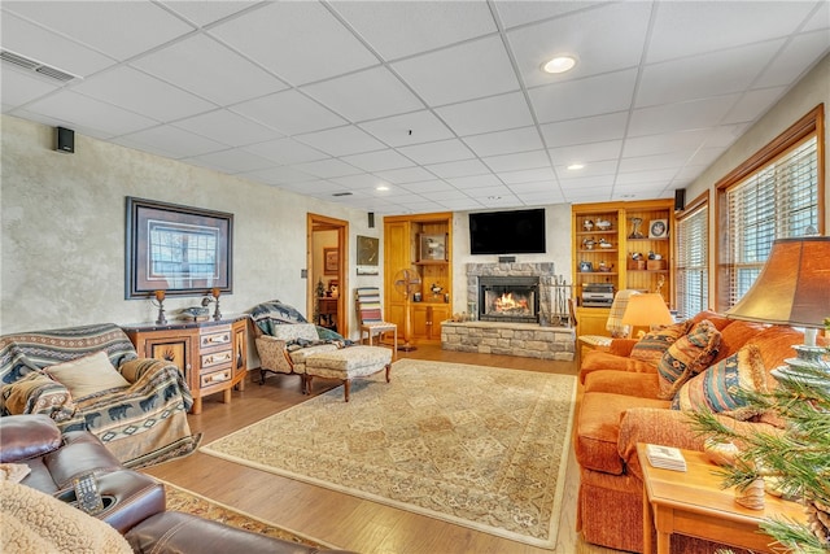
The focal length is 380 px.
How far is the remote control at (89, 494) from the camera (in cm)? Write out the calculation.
Edge pixels: (82, 476), (94, 515)
Physical size across the line of sight ≈ 11.9 cm
Size in pixels = √((94 − 82)² + (515 − 476)²) = 41 px
Depth = focal length × physical size / size in pixels = 380 × 11.9 / 41 = 110.3 cm
